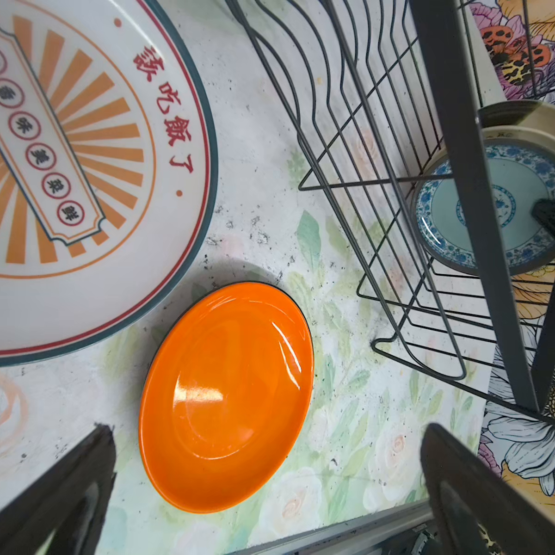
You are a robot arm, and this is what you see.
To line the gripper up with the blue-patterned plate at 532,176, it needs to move 261 millimeters right.
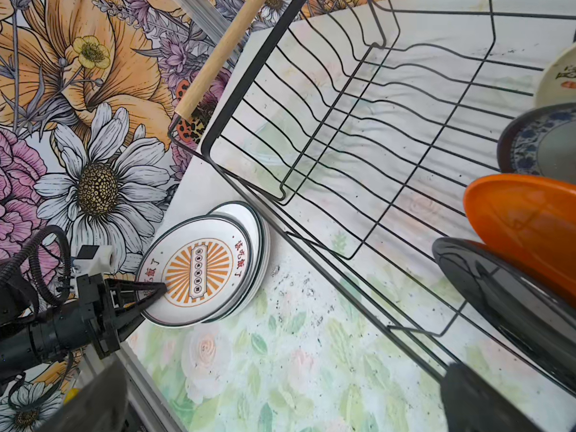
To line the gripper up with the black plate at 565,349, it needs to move 180 millimeters right.
